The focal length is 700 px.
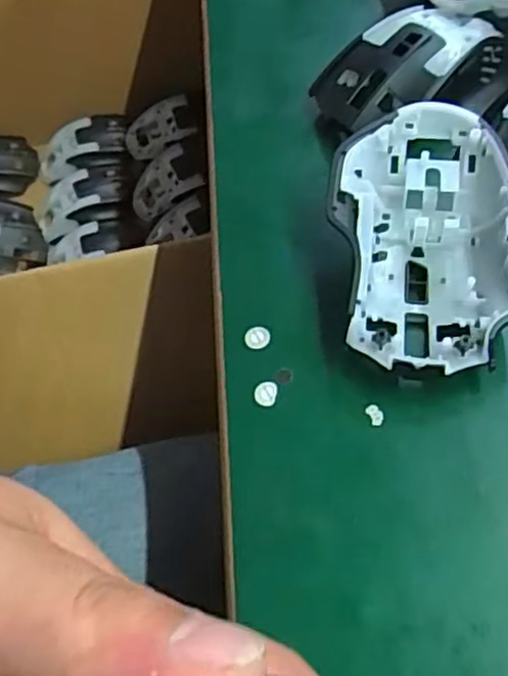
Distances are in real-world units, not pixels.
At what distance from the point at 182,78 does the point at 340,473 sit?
57.4cm

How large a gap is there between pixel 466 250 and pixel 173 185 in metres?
0.468

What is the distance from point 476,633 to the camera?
23.2cm

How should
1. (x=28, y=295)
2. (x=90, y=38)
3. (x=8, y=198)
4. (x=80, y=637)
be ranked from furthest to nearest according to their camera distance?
(x=8, y=198), (x=90, y=38), (x=28, y=295), (x=80, y=637)

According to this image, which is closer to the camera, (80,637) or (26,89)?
(80,637)

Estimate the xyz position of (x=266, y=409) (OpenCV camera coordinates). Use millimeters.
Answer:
(5, 28, 283)

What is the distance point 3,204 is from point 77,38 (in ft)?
0.626

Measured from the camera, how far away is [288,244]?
1.060 ft

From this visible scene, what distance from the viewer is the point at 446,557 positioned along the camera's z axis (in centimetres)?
24.6

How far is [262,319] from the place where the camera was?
0.998ft

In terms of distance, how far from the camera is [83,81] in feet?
2.417

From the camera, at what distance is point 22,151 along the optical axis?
2.623 feet

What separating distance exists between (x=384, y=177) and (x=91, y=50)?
0.512 metres

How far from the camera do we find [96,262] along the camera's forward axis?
1.570 feet

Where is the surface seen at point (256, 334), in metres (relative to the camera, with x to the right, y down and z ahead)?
(0.001, -0.002, 0.298)

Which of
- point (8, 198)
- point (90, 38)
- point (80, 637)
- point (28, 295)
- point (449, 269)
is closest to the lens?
point (80, 637)

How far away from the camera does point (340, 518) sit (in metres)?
0.257

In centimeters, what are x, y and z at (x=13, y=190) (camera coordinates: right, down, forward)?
(-26.4, -16.5, 79.1)

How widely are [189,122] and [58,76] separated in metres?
0.142

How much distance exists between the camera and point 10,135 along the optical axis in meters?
0.793

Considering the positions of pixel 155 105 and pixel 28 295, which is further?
pixel 155 105

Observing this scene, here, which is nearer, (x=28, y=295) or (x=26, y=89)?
(x=28, y=295)

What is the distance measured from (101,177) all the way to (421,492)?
1.927 ft
